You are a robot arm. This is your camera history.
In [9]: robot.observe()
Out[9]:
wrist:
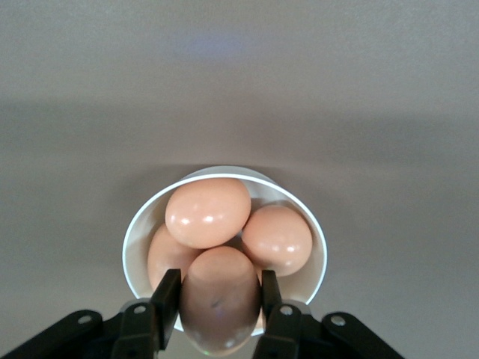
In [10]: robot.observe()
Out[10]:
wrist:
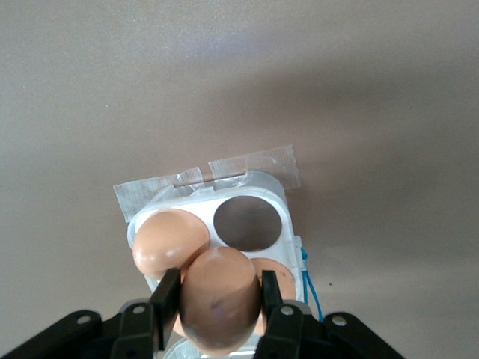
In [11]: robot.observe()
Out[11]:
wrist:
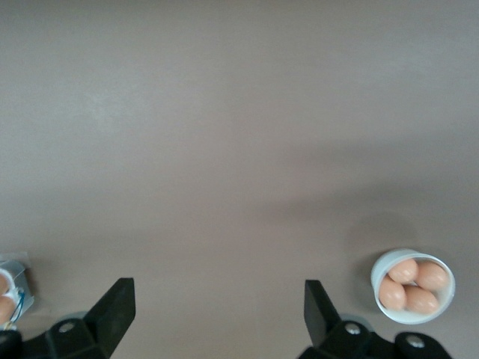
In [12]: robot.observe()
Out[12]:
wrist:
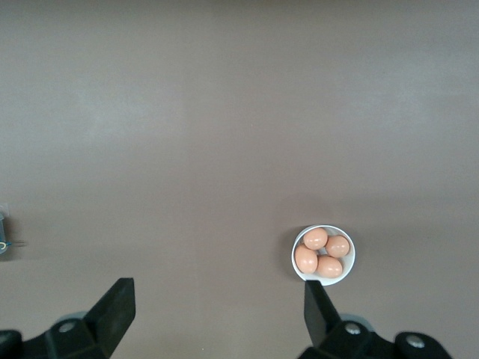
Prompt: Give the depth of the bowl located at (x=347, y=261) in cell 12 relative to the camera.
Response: 546 mm

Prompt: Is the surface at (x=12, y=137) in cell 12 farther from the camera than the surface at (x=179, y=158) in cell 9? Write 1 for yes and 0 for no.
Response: 1

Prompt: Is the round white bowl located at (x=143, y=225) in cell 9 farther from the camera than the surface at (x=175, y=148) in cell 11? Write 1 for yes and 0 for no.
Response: 0

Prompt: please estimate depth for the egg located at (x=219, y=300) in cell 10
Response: 132 mm

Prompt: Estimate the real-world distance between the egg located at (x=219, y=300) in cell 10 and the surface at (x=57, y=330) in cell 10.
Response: 63 mm

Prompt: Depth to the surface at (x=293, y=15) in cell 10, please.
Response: 159 mm

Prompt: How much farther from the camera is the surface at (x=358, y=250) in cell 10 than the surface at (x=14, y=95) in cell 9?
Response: 40 mm

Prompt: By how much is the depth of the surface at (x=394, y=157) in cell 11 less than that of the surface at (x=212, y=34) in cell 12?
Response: 92 mm

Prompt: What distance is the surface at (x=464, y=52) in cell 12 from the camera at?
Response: 533 mm

